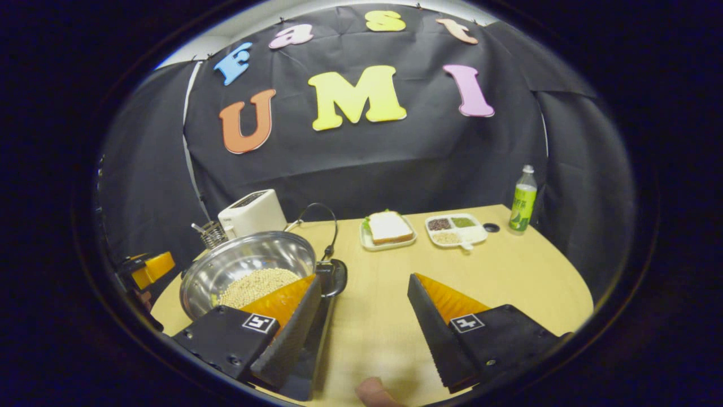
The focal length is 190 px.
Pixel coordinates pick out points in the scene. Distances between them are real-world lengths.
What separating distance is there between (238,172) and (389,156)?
0.641 meters

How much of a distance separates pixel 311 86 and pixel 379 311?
0.870 metres

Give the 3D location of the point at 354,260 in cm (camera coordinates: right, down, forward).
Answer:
(-2.0, 14.7, 42.7)

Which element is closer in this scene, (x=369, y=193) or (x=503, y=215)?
(x=503, y=215)

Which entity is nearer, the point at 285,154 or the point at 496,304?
the point at 496,304

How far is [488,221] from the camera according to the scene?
0.477m

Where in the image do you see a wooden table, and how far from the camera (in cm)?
(508, 277), 26.0 cm

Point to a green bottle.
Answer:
[524, 199]

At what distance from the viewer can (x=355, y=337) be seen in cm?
22.4

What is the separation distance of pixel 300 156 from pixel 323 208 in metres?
0.262

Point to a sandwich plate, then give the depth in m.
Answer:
[387,229], 0.478 m

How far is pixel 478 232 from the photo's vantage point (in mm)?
422

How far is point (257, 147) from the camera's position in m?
0.630

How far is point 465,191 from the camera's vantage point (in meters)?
0.683

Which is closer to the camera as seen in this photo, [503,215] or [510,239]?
[510,239]

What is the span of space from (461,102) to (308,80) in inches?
25.37

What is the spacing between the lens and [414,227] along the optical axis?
0.533 m

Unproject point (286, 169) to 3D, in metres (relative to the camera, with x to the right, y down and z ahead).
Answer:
(-0.311, -0.174, 0.676)

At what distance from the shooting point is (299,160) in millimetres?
671

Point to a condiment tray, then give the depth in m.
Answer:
(456,229), 0.458 m

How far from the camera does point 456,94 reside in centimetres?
52.7
